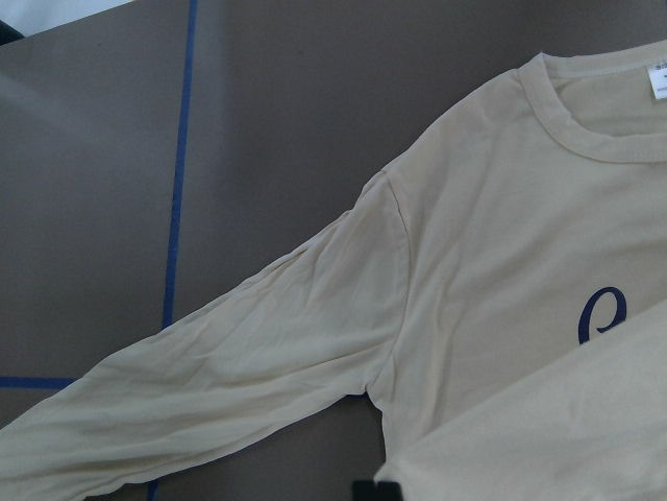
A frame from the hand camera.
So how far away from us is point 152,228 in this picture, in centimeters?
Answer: 43.9 cm
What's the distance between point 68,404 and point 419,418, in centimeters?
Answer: 30.9 cm
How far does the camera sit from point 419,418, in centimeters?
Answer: 30.8 cm
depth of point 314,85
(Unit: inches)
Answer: 16.2 in
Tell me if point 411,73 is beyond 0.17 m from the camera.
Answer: yes
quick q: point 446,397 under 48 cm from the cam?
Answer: yes
